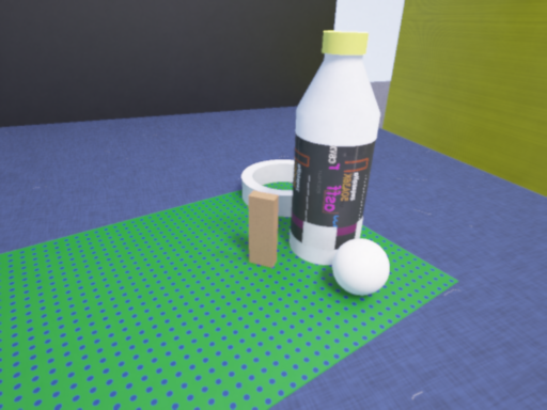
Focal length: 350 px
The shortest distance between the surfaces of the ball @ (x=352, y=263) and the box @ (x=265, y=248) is 0.047 m.
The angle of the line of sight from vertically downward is 62°.
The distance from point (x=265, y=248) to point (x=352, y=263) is 0.071 m.
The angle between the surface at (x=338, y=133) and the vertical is 0°.
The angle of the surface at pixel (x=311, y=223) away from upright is 0°.
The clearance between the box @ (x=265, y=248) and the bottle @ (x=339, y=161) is 0.020 m.
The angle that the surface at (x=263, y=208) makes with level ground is 90°.
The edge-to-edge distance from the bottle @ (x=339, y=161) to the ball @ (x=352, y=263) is 0.010 m.
